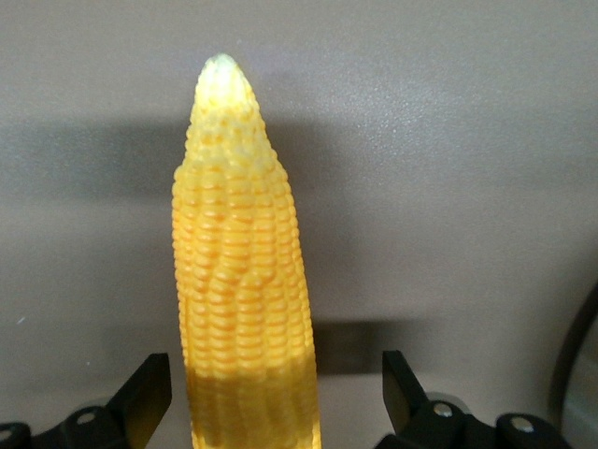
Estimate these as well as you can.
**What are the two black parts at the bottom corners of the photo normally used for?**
They are used for gripping and holding objects.

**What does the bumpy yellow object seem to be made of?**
Plastic, like a toy

**What does the arm have to do, in the gripper's frame, to bring its fingertips to the corn seen at x=245, y=289? (Unit: mm) No need to be exact. Use signs: + is right and up and forward.**
(-7, +46, -48)

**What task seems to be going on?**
Picking up or placing the corn

